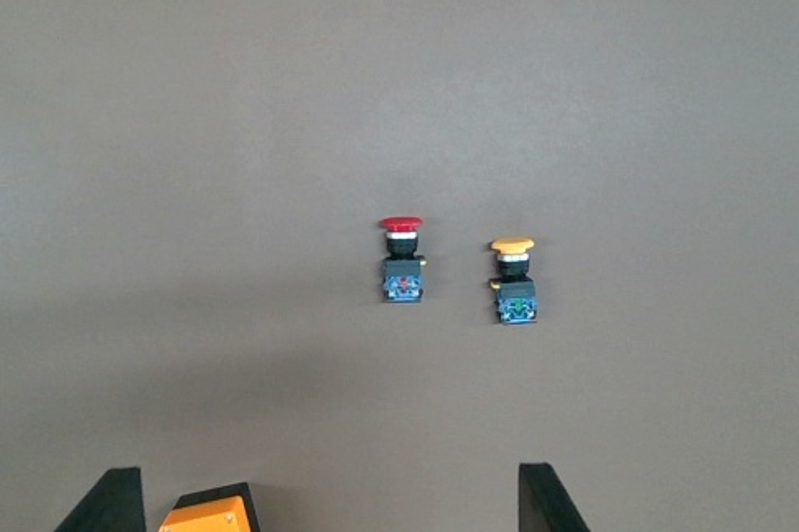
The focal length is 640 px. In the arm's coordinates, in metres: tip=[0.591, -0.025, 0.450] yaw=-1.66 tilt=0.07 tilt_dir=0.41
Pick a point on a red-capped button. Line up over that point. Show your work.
Red-capped button: at (396, 224)
Going straight down, the gripper lands at: (373, 281)
Gap right in the image: about 0.021 m
Gap up in the image: about 0.055 m
Image right, in the arm's axes = (cos(yaw), sin(yaw)) = (cos(-1.66), sin(-1.66)) = (-0.089, -0.996)
Image up, in the arm's axes = (-sin(yaw), cos(yaw)) = (0.996, -0.089)
Move = gap right * image right + gap up * image up = 0.021 * (-0.089, -0.996) + 0.055 * (0.996, -0.089) = (0.053, -0.026) m
New position = tip + move = (0.591, -0.025) + (0.053, -0.026) = (0.644, -0.051) m
Length of the move = sqrt(0.053^2 + (-0.026)^2) = 0.059 m
Already lined up (within 0.02 m)? 0.059 >= 0.02, so no
